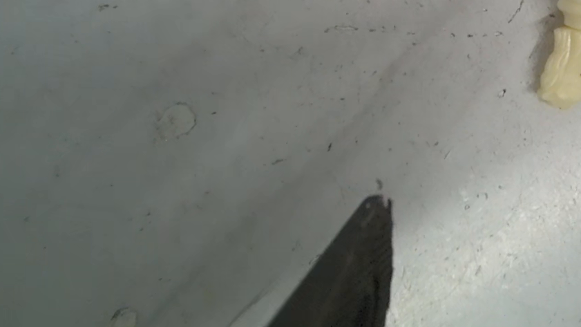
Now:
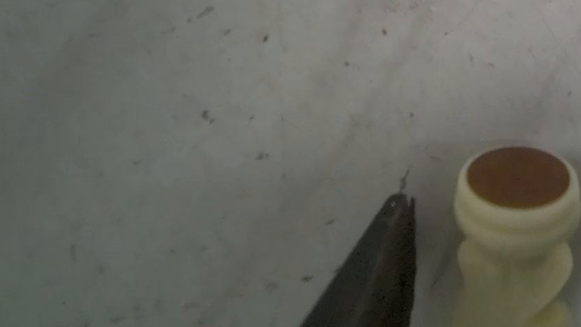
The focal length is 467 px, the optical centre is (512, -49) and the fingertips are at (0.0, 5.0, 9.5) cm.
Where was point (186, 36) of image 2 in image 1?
out of view
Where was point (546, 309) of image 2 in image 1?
out of view
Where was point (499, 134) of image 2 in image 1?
out of view
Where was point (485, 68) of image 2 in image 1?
out of view
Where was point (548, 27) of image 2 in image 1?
out of view
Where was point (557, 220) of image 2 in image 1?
out of view
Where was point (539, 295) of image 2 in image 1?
out of view
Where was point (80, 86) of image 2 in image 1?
out of view
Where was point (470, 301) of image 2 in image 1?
[554, 58]
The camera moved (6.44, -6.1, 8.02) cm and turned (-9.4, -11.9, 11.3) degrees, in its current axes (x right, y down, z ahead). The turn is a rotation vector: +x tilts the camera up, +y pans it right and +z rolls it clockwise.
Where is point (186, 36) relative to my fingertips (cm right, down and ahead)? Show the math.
Match in image 1: out of view, so can't triangulate
Depth ≈ 9.3 cm
Right of the camera = (x - centre x) · depth / focal length = (186 - 512) · 9.3 / 467 = -6.5 cm
Down from the camera = (y - centre y) · depth / focal length = (36 - (-49)) · 9.3 / 467 = 1.7 cm
Offset = (right, down, depth) - fingertips = (-6.5, 1.7, 9.3) - (0.0, 5.0, 9.5) = (-6.5, -3.3, -0.2) cm
Would the fingertips close on that exact spot? no
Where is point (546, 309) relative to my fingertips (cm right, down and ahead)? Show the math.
Match in image 1: out of view, so can't triangulate
Depth ≈ 9.0 cm
Right of the camera ≈ 0.6 cm
Down from the camera ≈ 6.5 cm
Offset = (right, down, depth) - fingertips = (0.6, 6.5, 9.0) - (0.0, 5.0, 9.5) = (0.6, 1.5, -0.5) cm
Would the fingertips close on that exact spot? maybe
